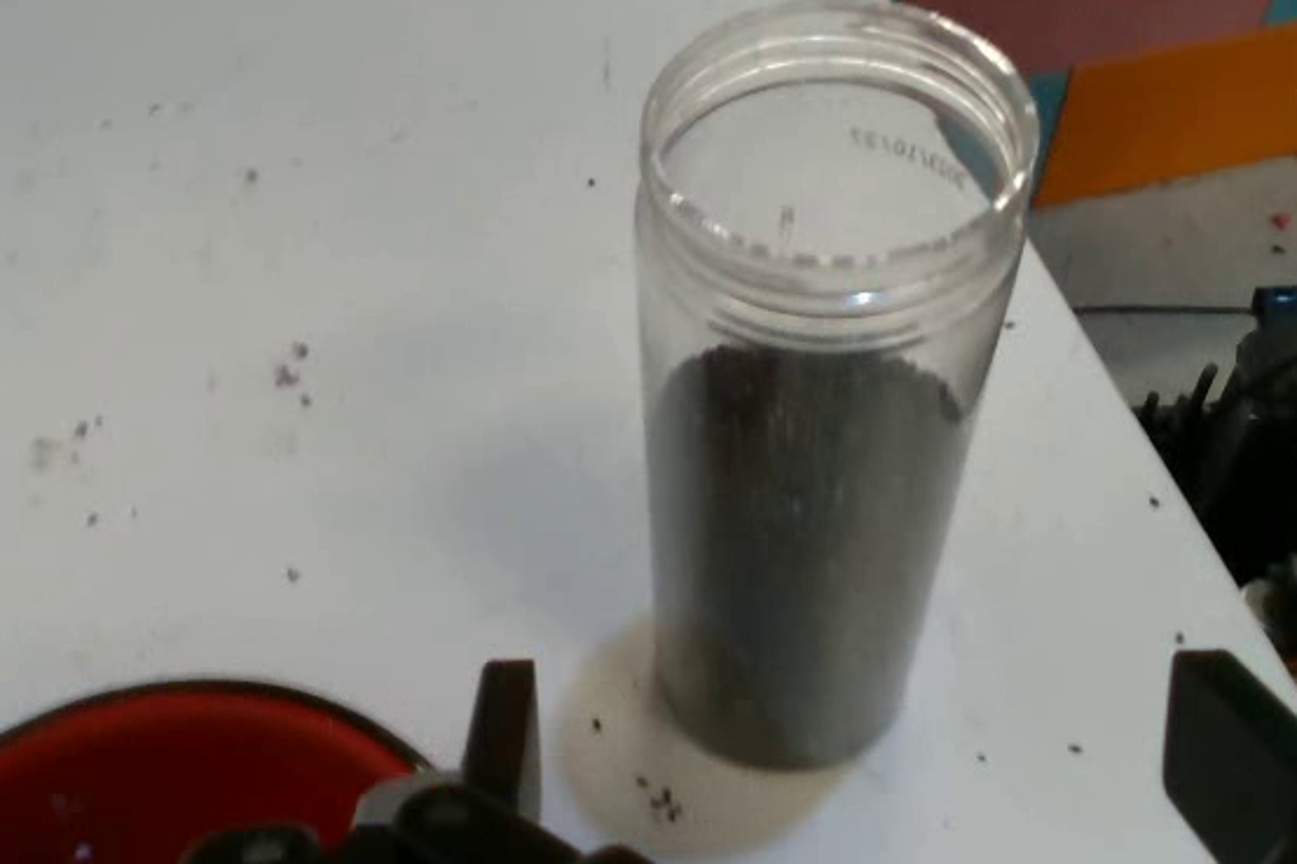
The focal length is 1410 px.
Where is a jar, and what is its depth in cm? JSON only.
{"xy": [843, 146], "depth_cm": 23.8}
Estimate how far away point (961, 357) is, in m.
0.229
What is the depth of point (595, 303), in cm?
44.7
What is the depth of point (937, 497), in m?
0.267
